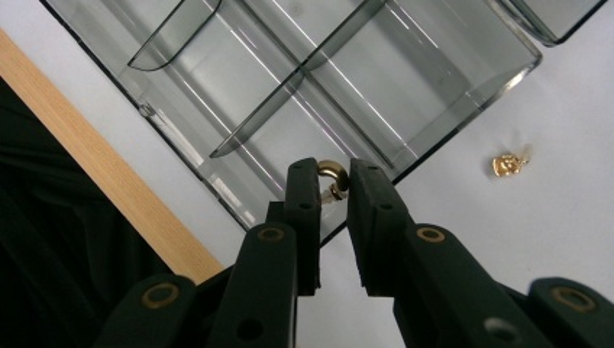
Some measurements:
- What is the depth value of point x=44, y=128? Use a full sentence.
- Point x=44, y=128 is at a depth of 23.1 centimetres.
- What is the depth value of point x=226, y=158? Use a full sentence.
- Point x=226, y=158 is at a depth of 17.1 centimetres.
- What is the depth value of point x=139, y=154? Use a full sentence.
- Point x=139, y=154 is at a depth of 17.7 centimetres.
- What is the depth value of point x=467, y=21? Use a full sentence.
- Point x=467, y=21 is at a depth of 14.5 centimetres.
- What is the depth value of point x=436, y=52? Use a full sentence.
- Point x=436, y=52 is at a depth of 14.9 centimetres.
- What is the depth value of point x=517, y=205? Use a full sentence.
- Point x=517, y=205 is at a depth of 15.4 centimetres.
